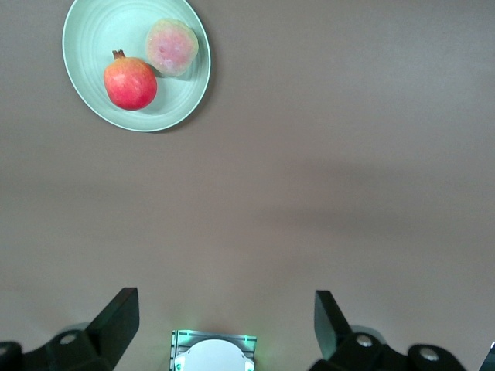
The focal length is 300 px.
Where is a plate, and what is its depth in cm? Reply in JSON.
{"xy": [100, 27], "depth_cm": 46.2}
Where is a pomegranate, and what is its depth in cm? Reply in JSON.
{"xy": [129, 79], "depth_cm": 38.4}
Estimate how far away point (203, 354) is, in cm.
65.4
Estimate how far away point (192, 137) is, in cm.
52.8
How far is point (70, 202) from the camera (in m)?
0.564
